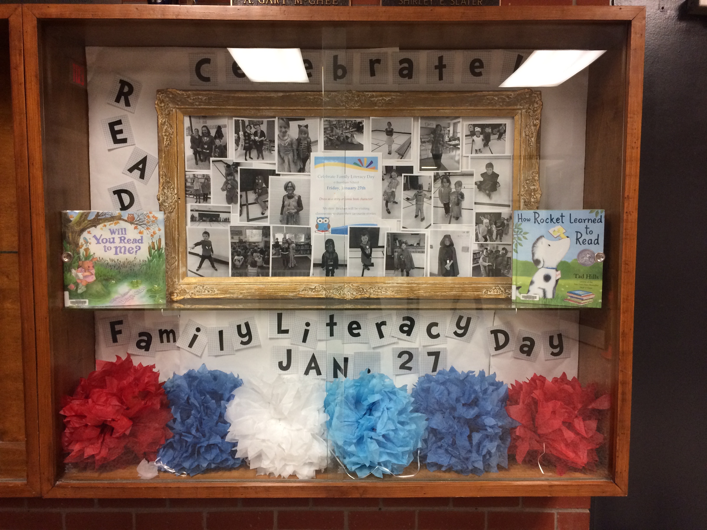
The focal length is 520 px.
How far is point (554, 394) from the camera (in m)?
1.448
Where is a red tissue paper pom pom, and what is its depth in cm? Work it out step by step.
Position in the image: (116, 414)
Edge pixels: (65, 459), (162, 383)
Size in the image = √((162 - 65)² + (459 - 383)²) = 123 px
True size ≈ 33.3 cm
Depth = focal length × true size / size in the image = 520 × 33.3 / 123 = 140.8 cm
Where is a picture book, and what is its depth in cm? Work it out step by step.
Position in the image: (113, 258)
Edge pixels: (61, 255), (164, 261)
Size in the image = √((164 - 61)² + (261 - 255)²) = 103 px
True size ≈ 27.7 cm
Depth = focal length × true size / size in the image = 520 × 27.7 / 103 = 139.8 cm
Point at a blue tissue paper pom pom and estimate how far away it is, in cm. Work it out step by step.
Position in the image: (199, 421)
Edge pixels: (192, 475), (205, 364)
Size in the image = √((205 - 192)² + (475 - 364)²) = 112 px
True size ≈ 30.2 cm
Depth = focal length × true size / size in the image = 520 × 30.2 / 112 = 140.2 cm
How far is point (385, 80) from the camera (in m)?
1.393
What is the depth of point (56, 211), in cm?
135.9
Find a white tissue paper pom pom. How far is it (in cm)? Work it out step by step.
Position in the image: (279, 424)
Edge pixels: (252, 377), (310, 478)
Size in the image = √((310 - 252)² + (478 - 377)²) = 116 px
True size ≈ 31.6 cm
Depth = focal length × true size / size in the image = 520 × 31.6 / 116 = 141.7 cm
